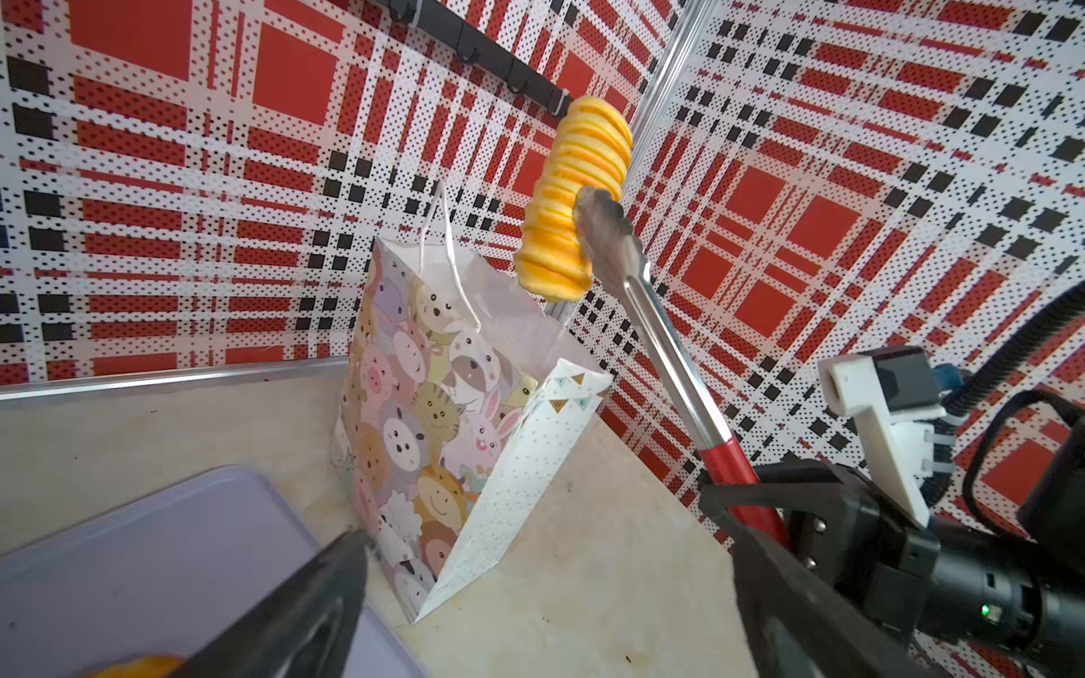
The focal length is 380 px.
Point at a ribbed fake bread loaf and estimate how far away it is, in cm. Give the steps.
Position in the image: (589, 159)
Edge pixels: (542, 295), (607, 103)
Span in pixels = √((607 − 542)² + (295 − 103)²) = 203 px
Real span ≈ 13.8 cm
Depth = focal length × real span ÷ span in pixels = 380 × 13.8 ÷ 203 = 25.8 cm
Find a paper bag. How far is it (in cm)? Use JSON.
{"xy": [469, 401], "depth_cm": 28.9}
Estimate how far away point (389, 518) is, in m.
0.36
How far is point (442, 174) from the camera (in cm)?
56.2
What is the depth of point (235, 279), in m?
0.47
